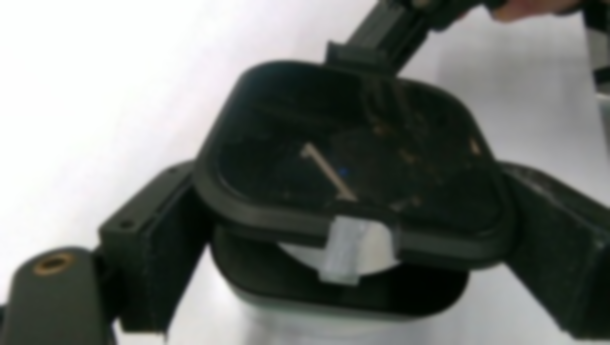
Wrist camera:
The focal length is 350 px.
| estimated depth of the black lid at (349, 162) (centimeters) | 8.3 |
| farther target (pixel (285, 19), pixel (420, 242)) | pixel (285, 19) |
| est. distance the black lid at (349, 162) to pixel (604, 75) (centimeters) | 141.3 |
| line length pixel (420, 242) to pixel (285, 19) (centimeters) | 23.5 |
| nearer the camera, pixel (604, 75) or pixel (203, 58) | pixel (203, 58) |
